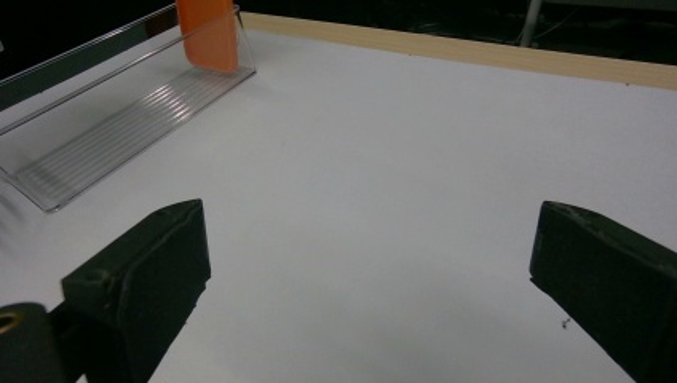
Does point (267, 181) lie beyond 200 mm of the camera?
yes

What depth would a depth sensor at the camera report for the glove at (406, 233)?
I don't see a glove.

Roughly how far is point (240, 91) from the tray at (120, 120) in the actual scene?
About 131 mm, straight-line.

